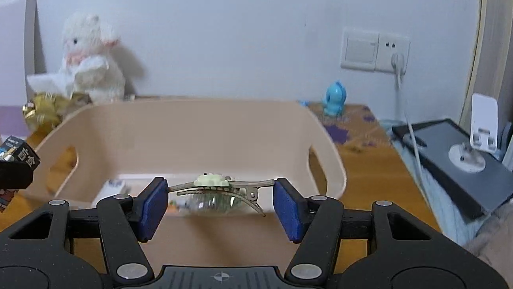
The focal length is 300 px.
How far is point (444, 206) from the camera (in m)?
0.401
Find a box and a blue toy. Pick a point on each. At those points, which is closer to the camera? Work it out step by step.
Box: at (14, 154), depth: about 16.4 cm
Blue toy: at (334, 102), depth: about 58.1 cm
Depths: 16.4 < 58.1
Closer to the camera: box
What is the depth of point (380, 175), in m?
0.400
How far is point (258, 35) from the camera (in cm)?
62.9
